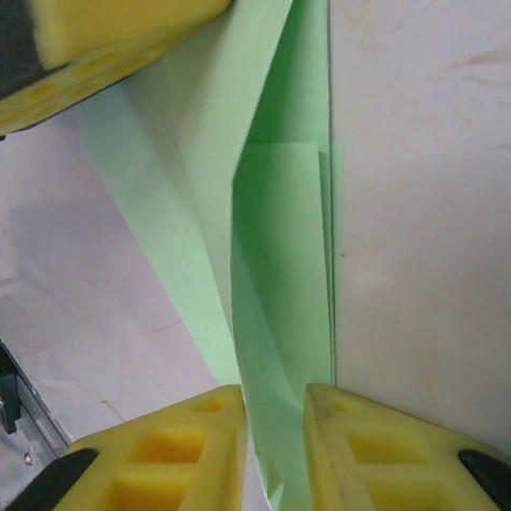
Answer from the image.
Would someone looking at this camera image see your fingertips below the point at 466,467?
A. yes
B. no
B.
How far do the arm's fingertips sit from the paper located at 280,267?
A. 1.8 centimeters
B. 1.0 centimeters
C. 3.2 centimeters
C.
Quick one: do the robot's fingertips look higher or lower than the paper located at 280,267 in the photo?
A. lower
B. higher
A.
